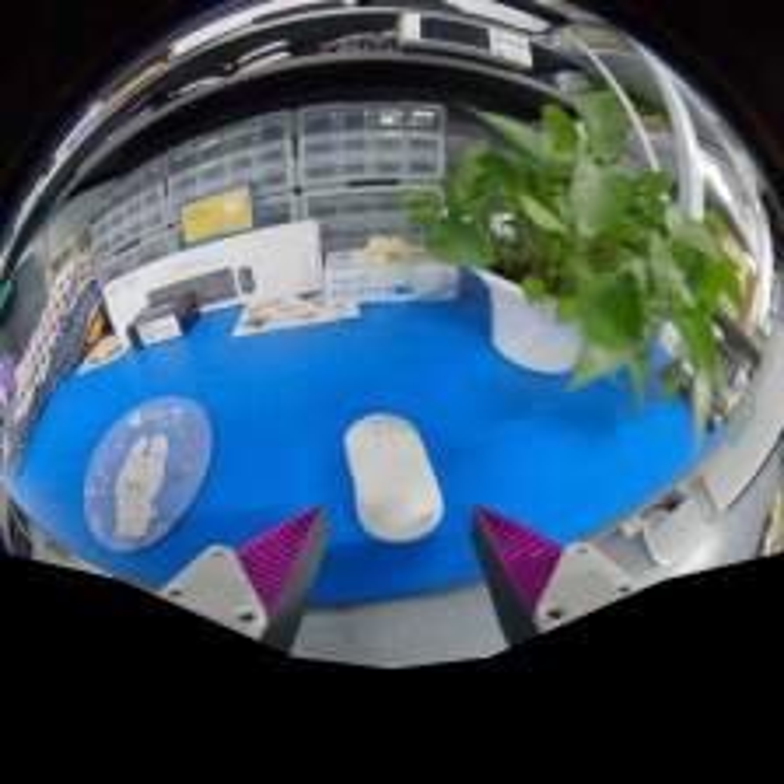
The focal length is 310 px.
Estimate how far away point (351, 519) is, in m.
0.214
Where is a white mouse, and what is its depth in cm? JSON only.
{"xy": [397, 495], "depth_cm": 19.7}
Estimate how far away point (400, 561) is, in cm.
18.8
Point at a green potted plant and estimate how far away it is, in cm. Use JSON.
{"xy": [582, 264], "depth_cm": 15.9}
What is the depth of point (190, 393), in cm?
32.8
